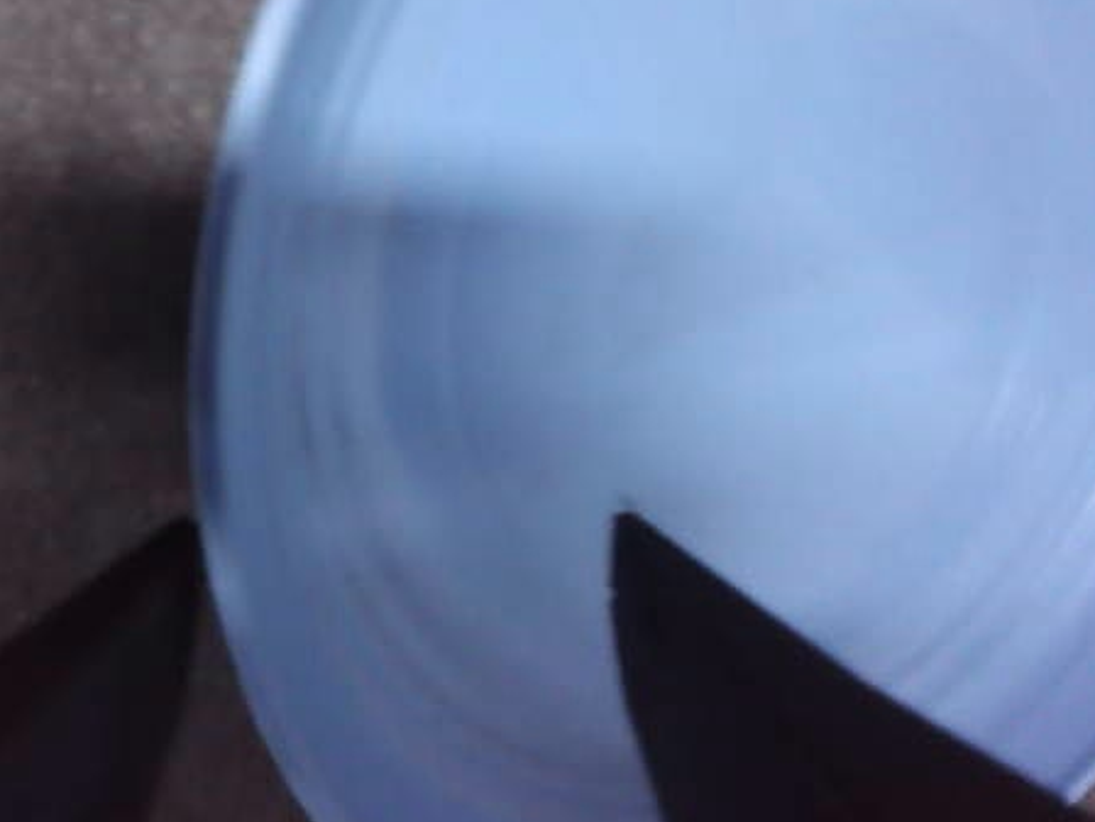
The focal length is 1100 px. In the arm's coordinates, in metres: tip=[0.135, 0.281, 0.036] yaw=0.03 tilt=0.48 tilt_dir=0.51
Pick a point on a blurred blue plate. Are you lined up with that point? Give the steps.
Blurred blue plate: pixel (702, 194)
Where the gripper would land: (365, 516)
Offset right in the picture: about 0.048 m
Offset up in the picture: about 0.040 m
Picture right, in the arm's axes = (cos(yaw), sin(yaw)) = (cos(0.03), sin(0.03)) = (1.000, 0.030)
Picture up, in the arm's axes = (-sin(yaw), cos(yaw)) = (-0.030, 1.000)
Move = offset right * picture right + offset up * picture up = 0.048 * (1.000, 0.030) + 0.040 * (-0.030, 1.000) = (0.047, 0.041) m
Target = tip + move = (0.135, 0.281) + (0.047, 0.041) = (0.182, 0.322) m
Length of the move = sqrt(0.047^2 + 0.041^2) = 0.062 m
Lined up (within 0.02 m)? 0.062 >= 0.02, so no
